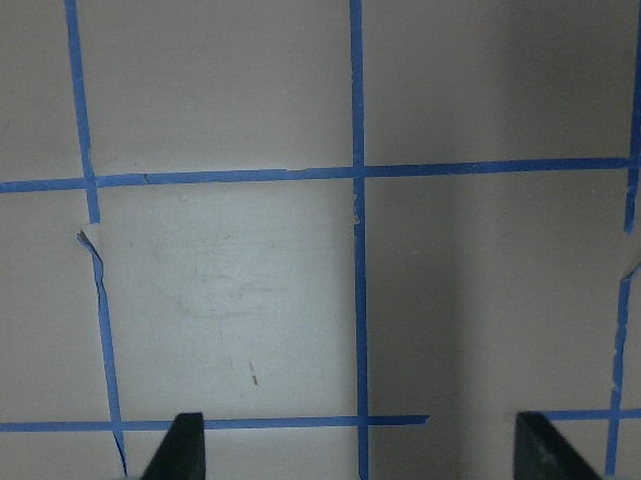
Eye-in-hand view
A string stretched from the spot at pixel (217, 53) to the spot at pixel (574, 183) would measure 332mm.
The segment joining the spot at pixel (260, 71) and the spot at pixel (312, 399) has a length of 307mm.
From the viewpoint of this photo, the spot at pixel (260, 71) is 435mm away.
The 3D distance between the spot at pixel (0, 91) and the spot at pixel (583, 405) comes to 608mm.
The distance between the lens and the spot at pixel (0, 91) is 442mm.
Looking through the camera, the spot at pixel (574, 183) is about 451mm away.
